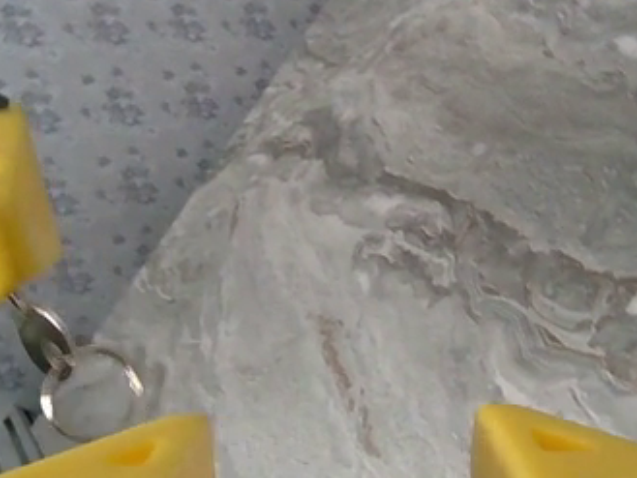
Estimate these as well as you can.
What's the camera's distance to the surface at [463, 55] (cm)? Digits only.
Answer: 57.2
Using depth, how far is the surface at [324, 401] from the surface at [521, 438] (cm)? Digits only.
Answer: 39.9
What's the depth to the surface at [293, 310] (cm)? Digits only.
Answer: 54.5
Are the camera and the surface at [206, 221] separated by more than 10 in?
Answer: yes
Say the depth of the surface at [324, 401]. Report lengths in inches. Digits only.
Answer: 18.6
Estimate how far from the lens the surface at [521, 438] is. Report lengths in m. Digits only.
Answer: 0.082
